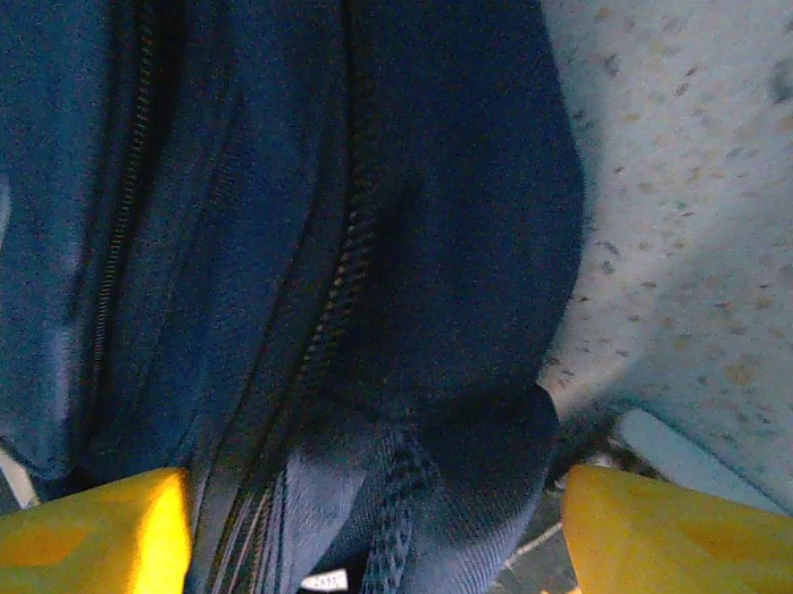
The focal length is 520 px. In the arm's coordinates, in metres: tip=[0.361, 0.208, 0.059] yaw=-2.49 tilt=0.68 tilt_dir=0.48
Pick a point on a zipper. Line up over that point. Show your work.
Zipper: pixel (144, 17)
Where the gripper would land: (379, 493)
Offset right in the picture ≈ -0.051 m
Offset up in the picture ≈ 0.082 m
Picture right, in the arm's axes = (cos(yaw), sin(yaw)) = (cos(-2.49), sin(-2.49)) = (-0.795, -0.606)
Picture up, in the arm's axes = (-sin(yaw), cos(yaw)) = (0.606, -0.795)
Move = offset right * picture right + offset up * picture up = -0.051 * (-0.795, -0.606) + 0.082 * (0.606, -0.795) = (0.090, -0.034) m
Target = tip + move = (0.361, 0.208) + (0.090, -0.034) = (0.451, 0.174) m
Distance to move = sqrt(0.090^2 + (-0.034)^2) = 0.096 m
Lined up before the move (within 0.02 m)? 0.096 >= 0.02, so no
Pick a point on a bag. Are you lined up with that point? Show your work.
Bag: pixel (135, 224)
Where the gripper would land: (379, 493)
Offset right in the picture ≈ -0.065 m
Offset up in the picture ≈ 0.041 m
Picture right, in the arm's axes = (cos(yaw), sin(yaw)) = (cos(-2.49), sin(-2.49)) = (-0.795, -0.606)
Picture up, in the arm's axes = (-sin(yaw), cos(yaw)) = (0.606, -0.795)
Move = offset right * picture right + offset up * picture up = -0.065 * (-0.795, -0.606) + 0.041 * (0.606, -0.795) = (0.077, 0.007) m
Target = tip + move = (0.361, 0.208) + (0.077, 0.007) = (0.438, 0.215) m
Distance to move = sqrt(0.077^2 + 0.007^2) = 0.077 m
Lined up (within 0.02 m)? 0.077 >= 0.02, so no
